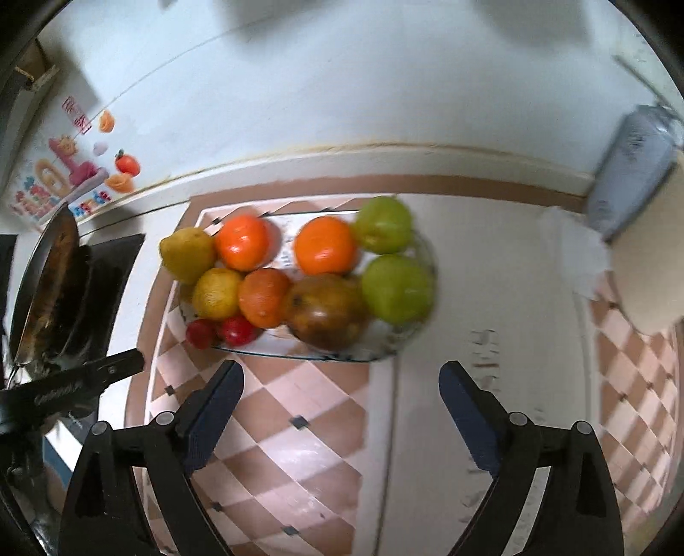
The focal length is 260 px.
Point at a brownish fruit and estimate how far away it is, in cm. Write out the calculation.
Pixel: (326, 313)
Opposite edges: (287, 325), (363, 300)
Apparent span = sqrt((363 - 287)**2 + (325 - 300)**2) = 80 px
Real span ~ 6.1 cm
Depth = focal length * real span / apparent span = 260 * 6.1 / 80 = 19.8 cm
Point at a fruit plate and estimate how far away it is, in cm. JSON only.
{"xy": [381, 342], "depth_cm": 22.2}
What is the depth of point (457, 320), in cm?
23.6
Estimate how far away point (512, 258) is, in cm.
25.2
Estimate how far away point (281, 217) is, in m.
0.289
